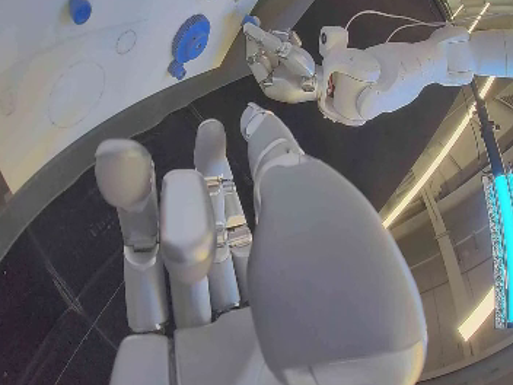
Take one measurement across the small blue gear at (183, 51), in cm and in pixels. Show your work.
Physical span ~ 7.8 cm
Edge pixels: (171, 73), (205, 16)
Span in the image = sqrt((205 - 171)**2 + (73 - 16)**2) = 66 px
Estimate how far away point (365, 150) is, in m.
1.190
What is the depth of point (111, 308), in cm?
48.5
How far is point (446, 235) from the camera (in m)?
1.832
